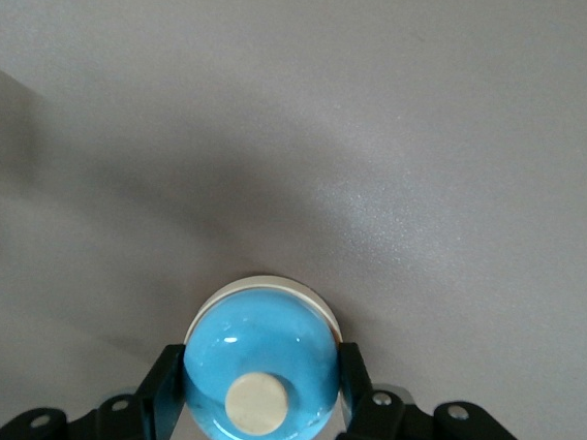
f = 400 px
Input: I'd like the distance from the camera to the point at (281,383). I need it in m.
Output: 0.128 meters
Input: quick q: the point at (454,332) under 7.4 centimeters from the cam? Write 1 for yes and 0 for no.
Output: 0
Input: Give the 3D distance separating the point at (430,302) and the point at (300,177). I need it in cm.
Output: 7.6 centimeters
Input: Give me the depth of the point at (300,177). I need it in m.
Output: 0.162 meters
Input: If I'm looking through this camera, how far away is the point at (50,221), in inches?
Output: 6.3 inches
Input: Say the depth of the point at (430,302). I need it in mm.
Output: 168 millimeters
